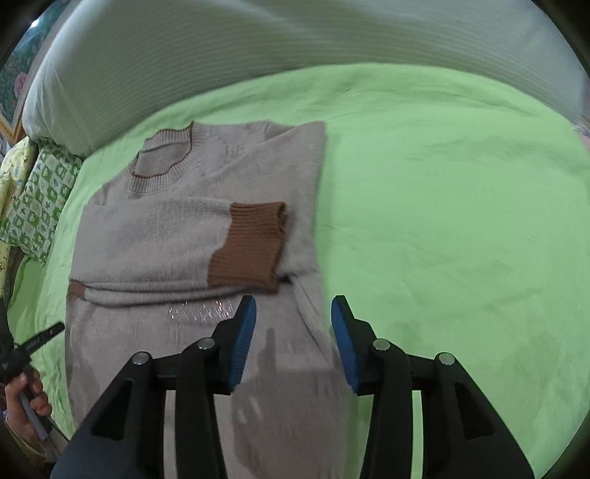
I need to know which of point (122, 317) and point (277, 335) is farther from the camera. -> point (122, 317)
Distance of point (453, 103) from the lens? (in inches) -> 7.6 inches
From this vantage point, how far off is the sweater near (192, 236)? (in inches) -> 8.3 inches
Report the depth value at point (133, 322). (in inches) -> 7.6 inches
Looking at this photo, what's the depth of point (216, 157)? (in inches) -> 9.2 inches
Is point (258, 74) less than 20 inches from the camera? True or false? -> true
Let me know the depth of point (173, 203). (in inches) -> 9.0 inches
